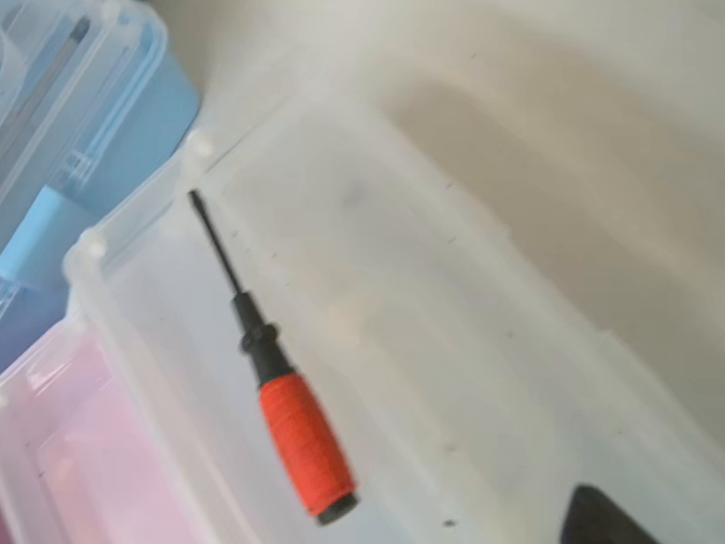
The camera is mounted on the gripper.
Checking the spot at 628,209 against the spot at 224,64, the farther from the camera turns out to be the spot at 224,64.
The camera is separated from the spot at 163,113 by 33.5 cm.
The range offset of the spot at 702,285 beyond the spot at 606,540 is 21.4 cm.
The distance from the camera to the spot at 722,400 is 30.1 cm.
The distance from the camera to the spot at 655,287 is 31.4 cm.
